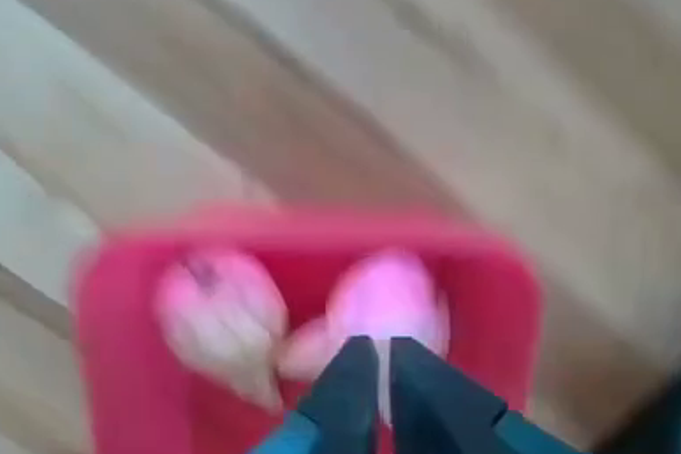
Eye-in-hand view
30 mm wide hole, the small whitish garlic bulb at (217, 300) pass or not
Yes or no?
no
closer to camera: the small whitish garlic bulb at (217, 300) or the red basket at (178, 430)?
the small whitish garlic bulb
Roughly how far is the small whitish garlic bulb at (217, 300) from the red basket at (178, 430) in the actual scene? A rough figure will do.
7 cm
